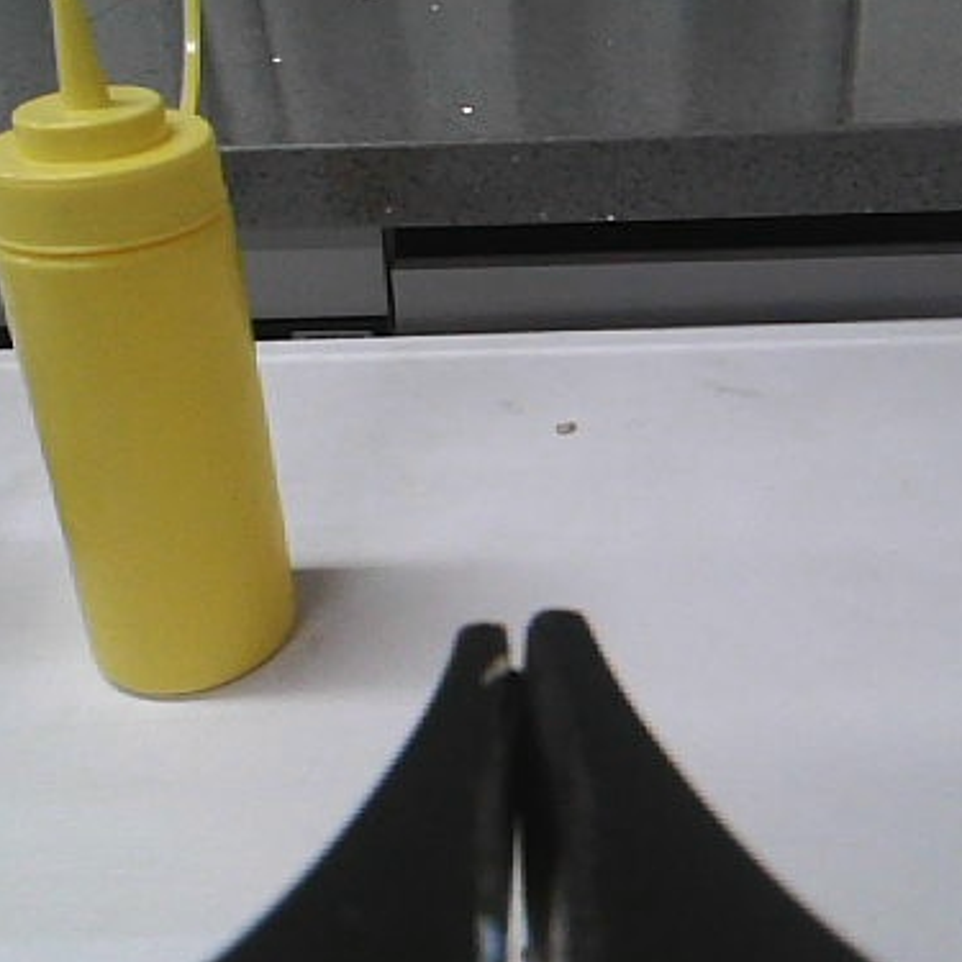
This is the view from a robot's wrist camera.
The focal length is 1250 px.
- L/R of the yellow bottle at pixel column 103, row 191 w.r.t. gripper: left
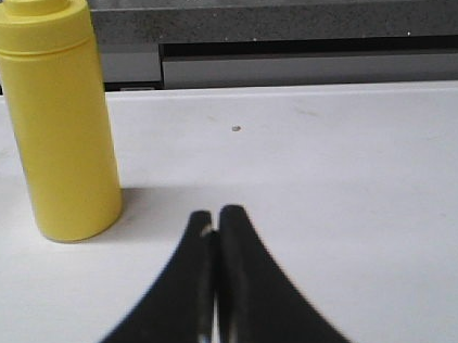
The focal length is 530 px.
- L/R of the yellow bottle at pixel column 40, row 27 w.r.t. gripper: left
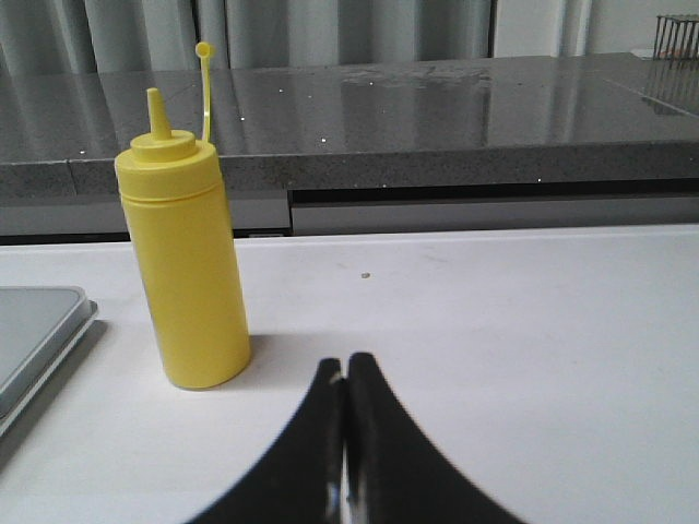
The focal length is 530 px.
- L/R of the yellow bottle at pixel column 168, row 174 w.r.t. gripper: left
